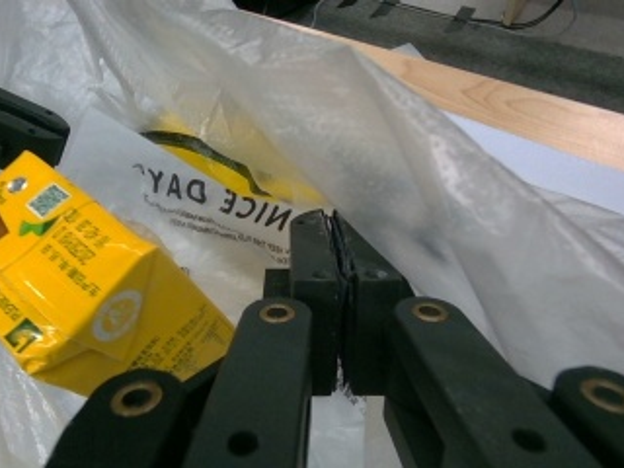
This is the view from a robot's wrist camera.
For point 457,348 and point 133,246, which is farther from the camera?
Point 133,246.

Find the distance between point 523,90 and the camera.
Around 28.5 centimeters.

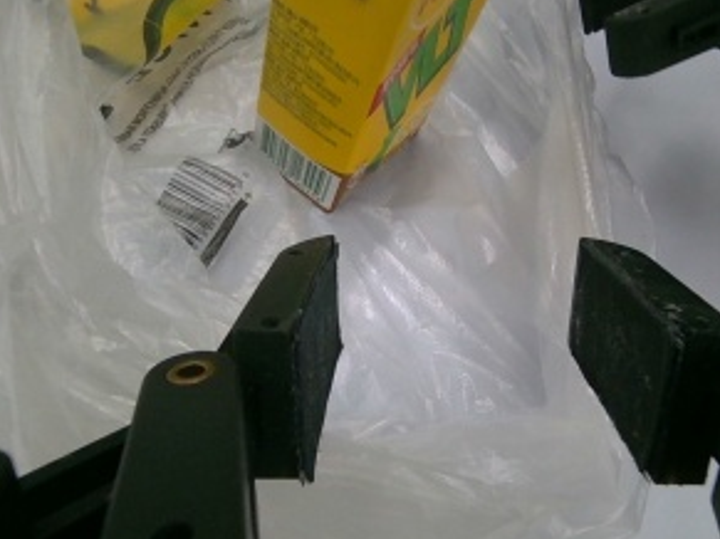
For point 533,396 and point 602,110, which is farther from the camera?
Point 602,110.

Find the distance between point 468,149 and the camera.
Around 23.6 centimeters.

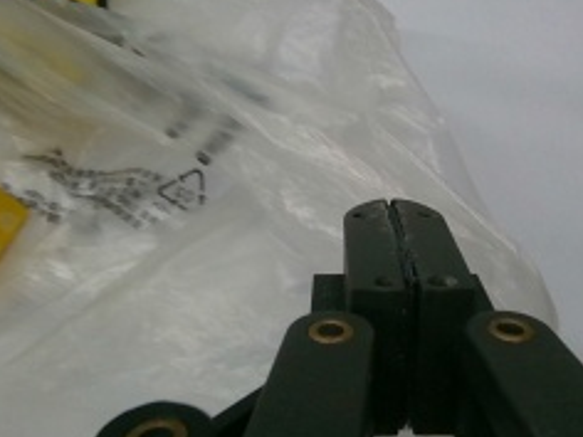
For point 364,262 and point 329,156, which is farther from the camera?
Point 329,156.

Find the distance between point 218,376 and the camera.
Around 15.7 centimeters.

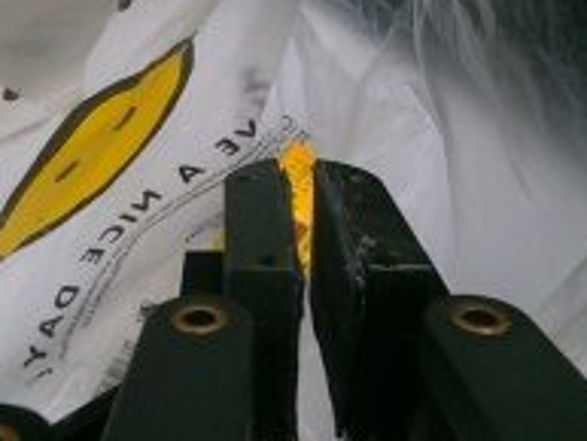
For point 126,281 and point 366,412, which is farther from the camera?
Point 126,281.

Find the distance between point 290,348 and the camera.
Around 8.3 centimeters.

